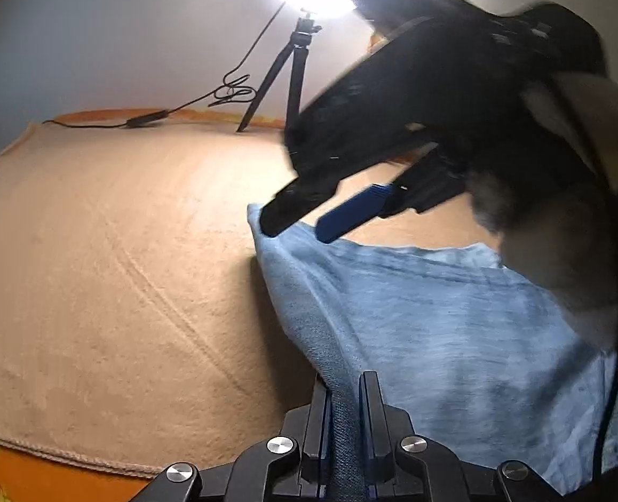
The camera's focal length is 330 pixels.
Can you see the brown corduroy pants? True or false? False
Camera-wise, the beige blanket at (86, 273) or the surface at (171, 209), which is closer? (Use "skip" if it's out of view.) The beige blanket at (86, 273)
